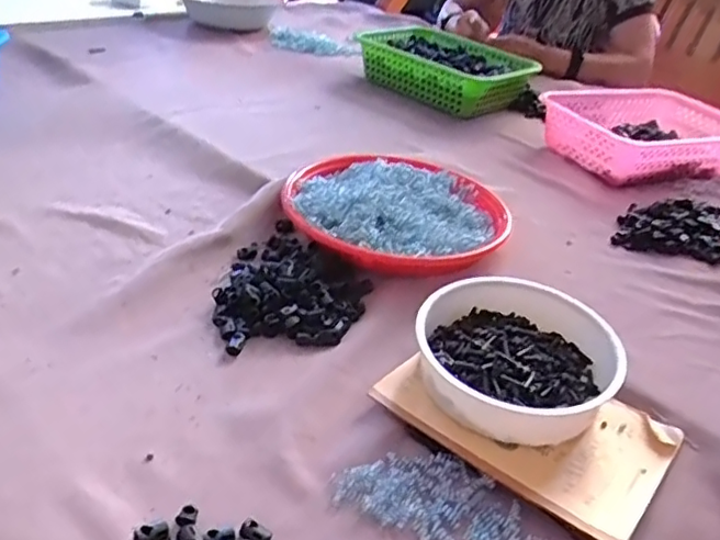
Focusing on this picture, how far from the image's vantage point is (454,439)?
48.3 centimetres

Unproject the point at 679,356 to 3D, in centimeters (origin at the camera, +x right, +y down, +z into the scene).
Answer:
(30.1, 8.1, 60.9)

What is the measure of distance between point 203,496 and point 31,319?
0.241 meters

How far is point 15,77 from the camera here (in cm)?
102.1

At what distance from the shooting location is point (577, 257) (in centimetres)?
73.1

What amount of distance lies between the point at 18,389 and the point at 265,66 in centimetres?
79.6

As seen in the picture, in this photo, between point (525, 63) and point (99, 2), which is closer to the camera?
point (525, 63)

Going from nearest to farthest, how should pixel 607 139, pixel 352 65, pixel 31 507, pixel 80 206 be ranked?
1. pixel 31 507
2. pixel 80 206
3. pixel 607 139
4. pixel 352 65

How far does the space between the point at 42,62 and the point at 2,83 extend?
4.60 inches

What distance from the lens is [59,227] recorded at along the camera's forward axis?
685mm

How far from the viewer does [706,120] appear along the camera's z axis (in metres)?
1.104

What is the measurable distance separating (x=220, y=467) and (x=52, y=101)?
74.9cm

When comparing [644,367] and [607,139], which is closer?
[644,367]

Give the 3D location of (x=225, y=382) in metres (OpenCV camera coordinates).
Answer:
(-0.109, 0.091, 0.526)

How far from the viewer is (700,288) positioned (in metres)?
0.729

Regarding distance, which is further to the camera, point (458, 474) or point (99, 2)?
point (99, 2)

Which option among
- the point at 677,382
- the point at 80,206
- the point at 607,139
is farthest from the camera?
the point at 607,139

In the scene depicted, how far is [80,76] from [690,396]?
3.277 feet

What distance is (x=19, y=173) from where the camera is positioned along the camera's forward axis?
2.536 ft

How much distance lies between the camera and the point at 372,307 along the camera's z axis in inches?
24.22

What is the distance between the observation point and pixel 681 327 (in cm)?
64.9

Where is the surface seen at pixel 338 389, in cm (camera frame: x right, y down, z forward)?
(-1.8, 9.7, 53.0)

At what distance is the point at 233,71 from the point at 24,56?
34.7 cm
